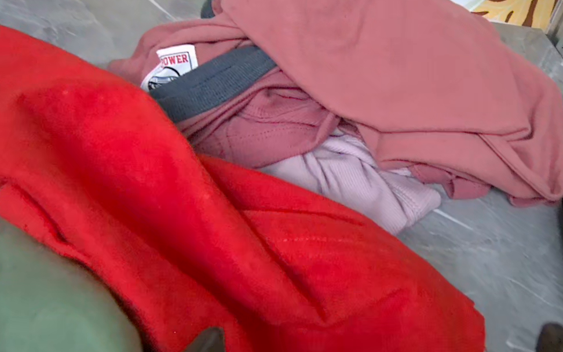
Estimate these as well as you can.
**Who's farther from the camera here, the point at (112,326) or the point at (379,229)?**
The point at (379,229).

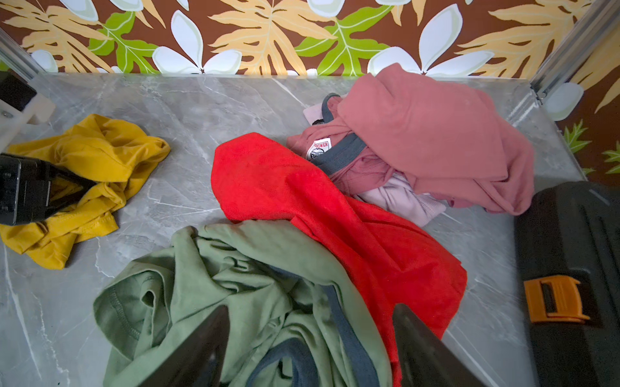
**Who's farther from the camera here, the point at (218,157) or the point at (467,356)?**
The point at (218,157).

